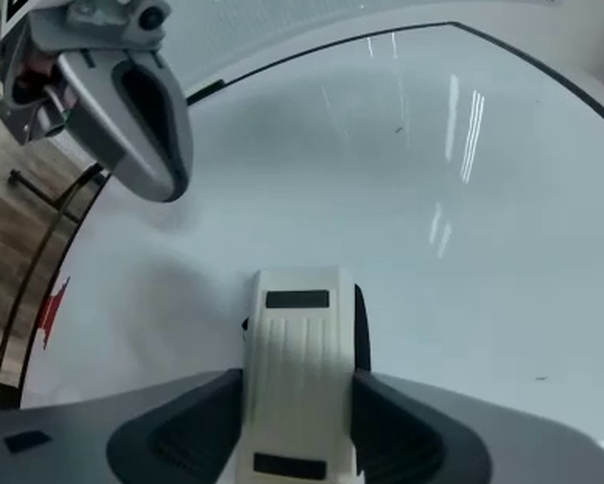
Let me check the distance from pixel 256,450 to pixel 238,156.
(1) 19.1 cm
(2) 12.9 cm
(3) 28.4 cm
3
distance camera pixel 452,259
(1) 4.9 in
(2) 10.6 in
1
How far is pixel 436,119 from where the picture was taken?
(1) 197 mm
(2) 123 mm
1
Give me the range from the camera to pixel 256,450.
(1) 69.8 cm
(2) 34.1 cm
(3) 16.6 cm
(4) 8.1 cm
4
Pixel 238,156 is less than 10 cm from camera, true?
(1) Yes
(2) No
2
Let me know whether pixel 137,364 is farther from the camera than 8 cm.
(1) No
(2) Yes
2
